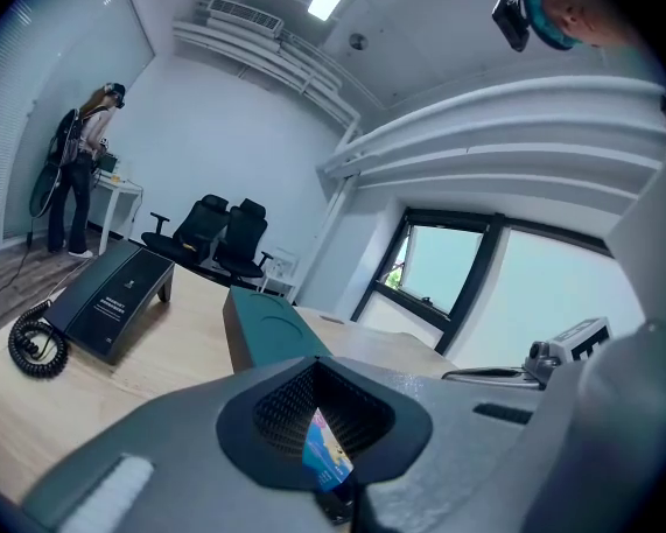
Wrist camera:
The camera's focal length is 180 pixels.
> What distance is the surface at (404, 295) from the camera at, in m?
around 1.517 m
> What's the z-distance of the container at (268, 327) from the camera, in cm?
around 28.6 cm
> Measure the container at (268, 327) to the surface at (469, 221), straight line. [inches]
around 64.0 in
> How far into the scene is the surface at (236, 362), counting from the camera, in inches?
around 8.9 in
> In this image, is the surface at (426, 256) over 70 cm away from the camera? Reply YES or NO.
YES
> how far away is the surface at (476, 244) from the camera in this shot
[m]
around 1.269 m
